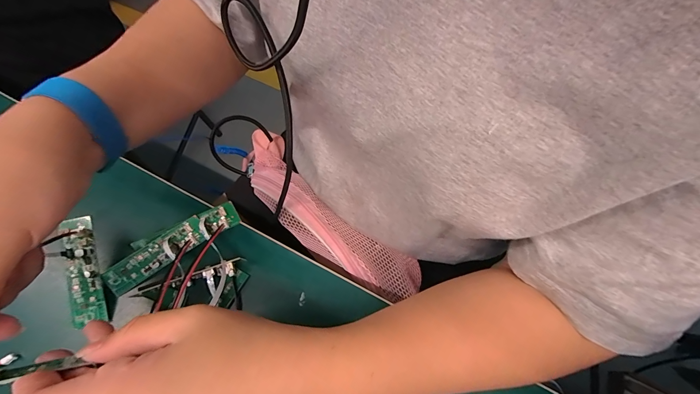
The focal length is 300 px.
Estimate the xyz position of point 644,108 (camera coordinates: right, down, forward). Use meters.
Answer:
(0.117, -0.035, 0.121)

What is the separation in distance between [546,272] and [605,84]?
11.5 centimetres

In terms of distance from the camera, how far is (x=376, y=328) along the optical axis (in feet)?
0.569

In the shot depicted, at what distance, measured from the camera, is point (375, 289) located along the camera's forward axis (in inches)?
11.79

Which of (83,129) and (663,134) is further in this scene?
(83,129)

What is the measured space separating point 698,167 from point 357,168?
0.680ft

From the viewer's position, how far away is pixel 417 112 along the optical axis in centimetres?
18.7

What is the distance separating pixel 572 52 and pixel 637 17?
0.022 metres

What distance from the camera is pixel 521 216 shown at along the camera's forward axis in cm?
18.7

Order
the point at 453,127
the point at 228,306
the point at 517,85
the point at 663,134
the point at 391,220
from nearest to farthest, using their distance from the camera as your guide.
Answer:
the point at 663,134 → the point at 517,85 → the point at 453,127 → the point at 228,306 → the point at 391,220

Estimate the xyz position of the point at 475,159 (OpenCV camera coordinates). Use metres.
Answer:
(0.072, -0.021, 0.173)

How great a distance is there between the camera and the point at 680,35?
109mm

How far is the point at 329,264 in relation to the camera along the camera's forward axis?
0.316m

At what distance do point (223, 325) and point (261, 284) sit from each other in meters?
0.107

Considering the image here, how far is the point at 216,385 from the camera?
0.124 meters

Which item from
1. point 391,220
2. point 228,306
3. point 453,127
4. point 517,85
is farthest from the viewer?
point 391,220

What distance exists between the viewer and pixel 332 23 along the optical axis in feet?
0.641

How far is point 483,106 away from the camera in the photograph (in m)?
0.164

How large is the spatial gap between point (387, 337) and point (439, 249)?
163 mm

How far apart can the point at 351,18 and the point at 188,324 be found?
19.4 cm

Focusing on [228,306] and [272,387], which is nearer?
[272,387]

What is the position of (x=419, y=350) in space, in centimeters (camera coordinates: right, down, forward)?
(3.9, 8.6, 17.0)

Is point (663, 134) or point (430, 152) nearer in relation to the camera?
point (663, 134)
